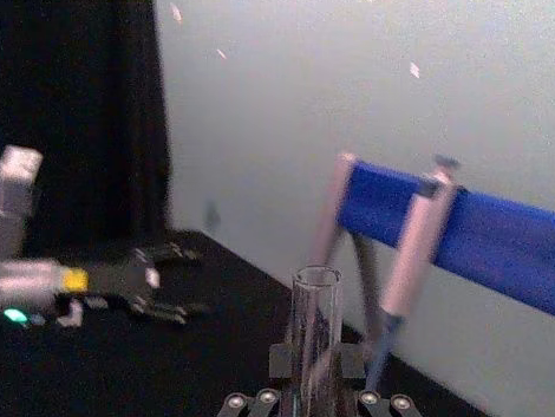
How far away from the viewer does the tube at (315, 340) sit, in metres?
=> Somewhere near 0.142 metres.
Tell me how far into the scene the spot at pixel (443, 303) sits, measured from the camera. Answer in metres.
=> Roughly 0.534 metres.
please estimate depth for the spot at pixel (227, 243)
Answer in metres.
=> The depth is 0.941 metres.
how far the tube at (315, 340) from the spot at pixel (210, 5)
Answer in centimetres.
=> roughly 82.2 centimetres
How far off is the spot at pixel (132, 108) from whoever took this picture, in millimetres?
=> Roughly 1051 millimetres from the viewpoint.
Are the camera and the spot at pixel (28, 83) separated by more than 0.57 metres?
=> Yes.
